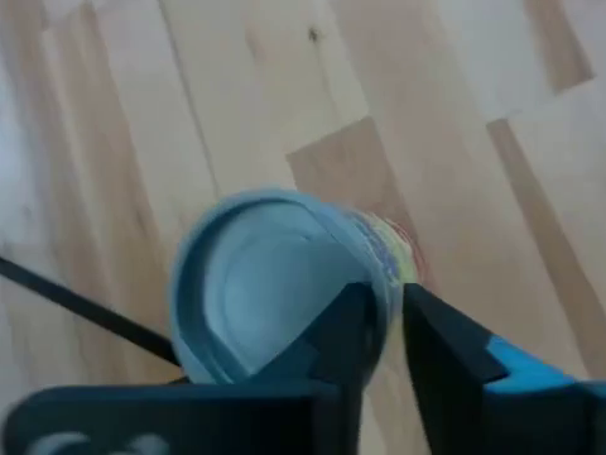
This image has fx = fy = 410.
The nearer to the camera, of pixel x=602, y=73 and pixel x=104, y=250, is pixel x=602, y=73.
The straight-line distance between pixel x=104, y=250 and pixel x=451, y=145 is 7.9 inches.
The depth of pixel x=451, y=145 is 6.7 inches.
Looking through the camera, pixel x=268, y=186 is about 8.1 inches away.
